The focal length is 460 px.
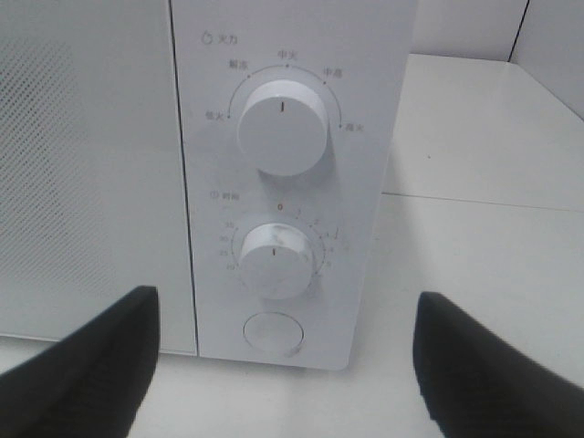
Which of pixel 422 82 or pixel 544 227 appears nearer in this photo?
pixel 544 227

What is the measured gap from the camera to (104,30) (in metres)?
0.19

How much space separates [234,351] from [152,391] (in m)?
0.06

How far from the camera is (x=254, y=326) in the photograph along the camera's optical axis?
0.864ft

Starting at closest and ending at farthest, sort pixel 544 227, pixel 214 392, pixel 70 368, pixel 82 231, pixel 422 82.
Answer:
1. pixel 70 368
2. pixel 82 231
3. pixel 214 392
4. pixel 544 227
5. pixel 422 82

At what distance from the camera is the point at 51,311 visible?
0.27 metres

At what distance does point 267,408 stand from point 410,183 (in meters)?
0.31

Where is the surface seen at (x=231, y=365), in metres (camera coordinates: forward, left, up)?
(0.297, 0.040, -0.105)

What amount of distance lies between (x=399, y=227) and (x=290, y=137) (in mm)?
277

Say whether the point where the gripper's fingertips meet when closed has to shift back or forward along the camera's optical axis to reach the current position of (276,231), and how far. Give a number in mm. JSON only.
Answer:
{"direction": "forward", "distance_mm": 101}

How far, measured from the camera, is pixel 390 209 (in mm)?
463

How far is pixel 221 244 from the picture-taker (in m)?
0.24

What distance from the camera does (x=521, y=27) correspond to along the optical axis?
0.90m

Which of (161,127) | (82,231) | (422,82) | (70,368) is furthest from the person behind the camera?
(422,82)

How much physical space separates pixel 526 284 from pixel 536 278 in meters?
0.01

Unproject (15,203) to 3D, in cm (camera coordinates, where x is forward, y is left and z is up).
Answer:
(23.4, 14.0, 0.0)

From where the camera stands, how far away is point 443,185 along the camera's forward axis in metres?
0.51

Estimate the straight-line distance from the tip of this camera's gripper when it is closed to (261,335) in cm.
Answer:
15.4

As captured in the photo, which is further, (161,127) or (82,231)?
(82,231)

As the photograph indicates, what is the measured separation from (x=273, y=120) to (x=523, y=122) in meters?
0.61

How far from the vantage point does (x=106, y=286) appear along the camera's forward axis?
0.851 ft

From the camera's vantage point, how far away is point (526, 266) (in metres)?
0.40

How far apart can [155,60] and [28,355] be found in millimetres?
218

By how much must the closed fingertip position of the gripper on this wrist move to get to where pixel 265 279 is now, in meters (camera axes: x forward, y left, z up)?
(0.104, 0.014, -0.007)

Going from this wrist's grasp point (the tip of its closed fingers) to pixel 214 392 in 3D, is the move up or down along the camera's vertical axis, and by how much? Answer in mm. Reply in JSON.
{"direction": "down", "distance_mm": 84}

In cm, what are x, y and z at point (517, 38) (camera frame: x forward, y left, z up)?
(91.5, -44.7, 32.5)

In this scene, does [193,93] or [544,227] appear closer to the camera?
[193,93]
